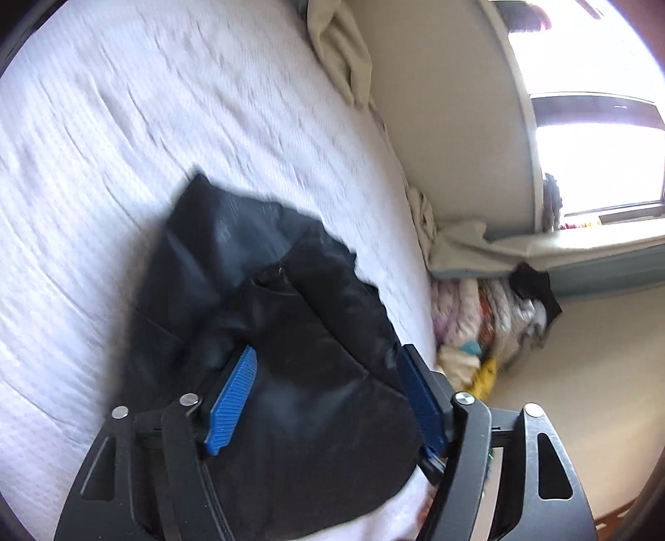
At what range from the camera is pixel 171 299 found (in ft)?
0.400

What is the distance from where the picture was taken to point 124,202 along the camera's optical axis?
13.1 centimetres

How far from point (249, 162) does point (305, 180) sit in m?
0.098

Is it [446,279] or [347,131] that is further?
[446,279]

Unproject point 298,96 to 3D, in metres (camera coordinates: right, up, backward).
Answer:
(-0.043, 0.297, -0.331)

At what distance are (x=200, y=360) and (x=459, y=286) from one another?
0.928 metres

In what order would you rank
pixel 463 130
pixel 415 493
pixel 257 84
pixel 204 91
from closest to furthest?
1. pixel 204 91
2. pixel 257 84
3. pixel 415 493
4. pixel 463 130

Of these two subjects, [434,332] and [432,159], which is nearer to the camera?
[432,159]

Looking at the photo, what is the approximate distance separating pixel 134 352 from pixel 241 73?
32.8 cm

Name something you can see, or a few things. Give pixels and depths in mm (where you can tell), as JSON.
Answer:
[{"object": "white quilted bed", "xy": [124, 146], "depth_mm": 127}, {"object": "beige wall", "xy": [449, 117], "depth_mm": 608}, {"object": "cream sheet", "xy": [341, 45]}, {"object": "black jacket", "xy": [257, 316]}]

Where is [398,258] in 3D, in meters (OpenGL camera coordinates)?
(0.181, 0.060, -0.613)

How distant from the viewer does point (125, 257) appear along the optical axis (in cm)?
13.0

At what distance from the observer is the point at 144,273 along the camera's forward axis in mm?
141

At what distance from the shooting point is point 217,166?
0.680 feet

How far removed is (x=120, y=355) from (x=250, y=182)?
0.656ft

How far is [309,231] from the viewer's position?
9.31 inches

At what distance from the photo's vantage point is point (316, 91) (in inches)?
15.02

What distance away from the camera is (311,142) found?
34.4 cm
